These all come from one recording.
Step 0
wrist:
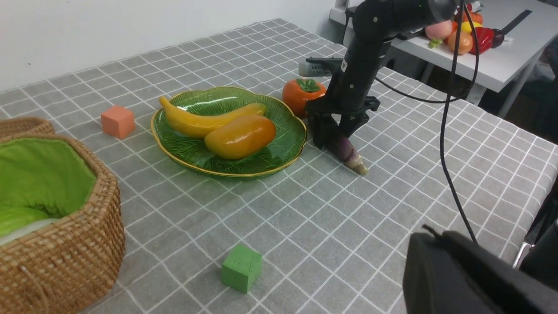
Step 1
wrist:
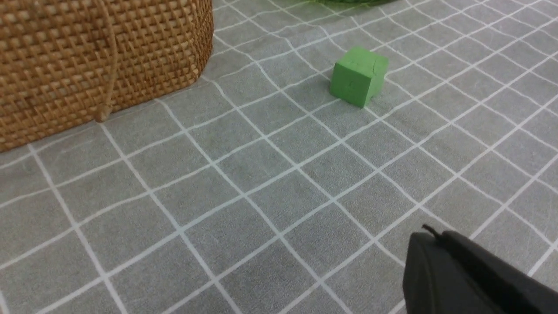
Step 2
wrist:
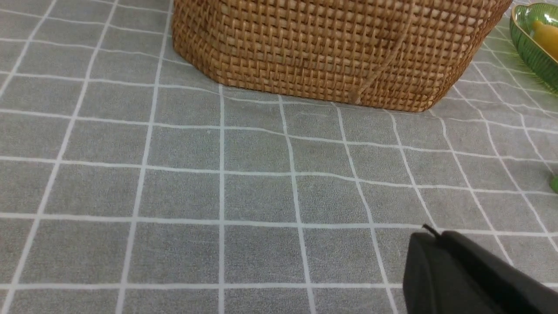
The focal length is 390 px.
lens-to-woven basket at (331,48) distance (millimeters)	304
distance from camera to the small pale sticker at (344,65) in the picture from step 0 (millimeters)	602
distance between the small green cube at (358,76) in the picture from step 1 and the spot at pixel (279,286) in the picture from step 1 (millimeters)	195
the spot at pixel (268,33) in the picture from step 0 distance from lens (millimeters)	1173
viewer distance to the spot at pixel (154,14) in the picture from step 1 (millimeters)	281
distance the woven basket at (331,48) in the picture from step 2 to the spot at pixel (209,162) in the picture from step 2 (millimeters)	130
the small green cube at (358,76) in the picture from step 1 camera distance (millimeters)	339
